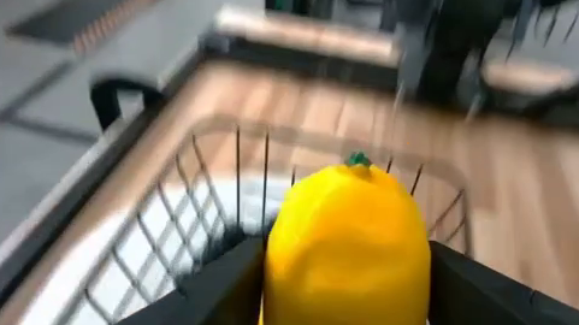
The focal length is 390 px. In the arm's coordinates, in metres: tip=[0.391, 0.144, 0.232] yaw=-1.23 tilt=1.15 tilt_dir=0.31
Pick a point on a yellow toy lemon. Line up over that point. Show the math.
Yellow toy lemon: pixel (347, 291)
Going straight down, the gripper lands at: (349, 258)
Error right in the image: about -0.003 m
Error up in the image: about -0.021 m
Image right, in the arm's axes = (cos(yaw), sin(yaw)) = (cos(-1.23), sin(-1.23)) = (0.334, -0.942)
Image up, in the arm's axes = (-sin(yaw), cos(yaw)) = (0.942, 0.334)
Move = error right * image right + error up * image up = -0.003 * (0.334, -0.942) + (-0.021) * (0.942, 0.334) = (-0.021, -0.004) m
Goal = tip + move = (0.391, 0.144) + (-0.021, -0.004) = (0.370, 0.140) m
Length of the move = sqrt((-0.021)^2 + (-0.004)^2) = 0.021 m
Already lined up (within 0.02 m)? 0.021 >= 0.02, so no
